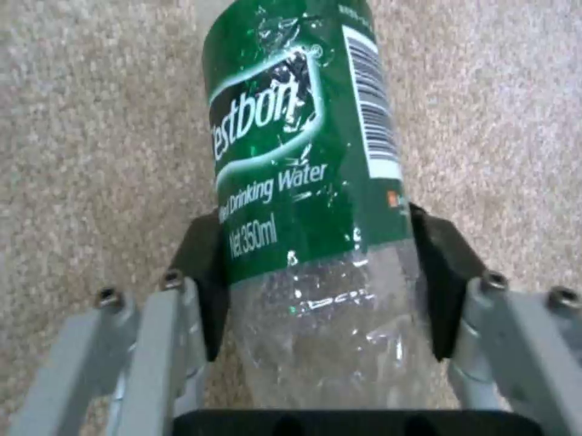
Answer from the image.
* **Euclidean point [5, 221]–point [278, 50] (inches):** 4
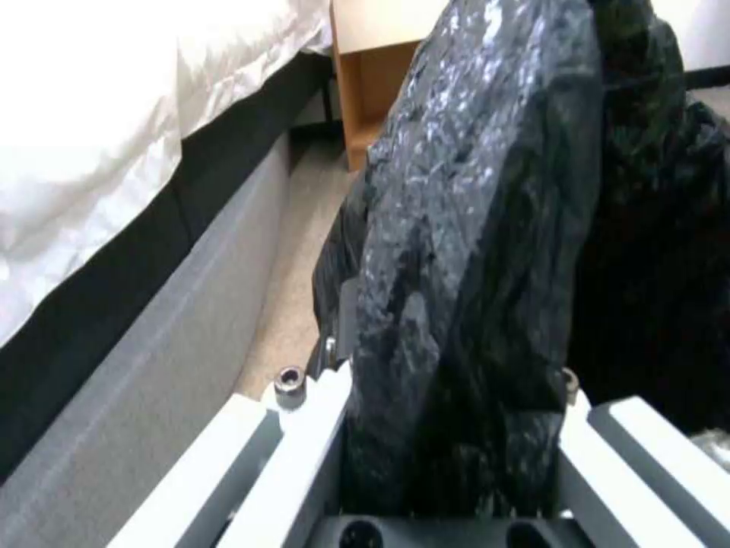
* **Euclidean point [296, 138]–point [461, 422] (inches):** 59
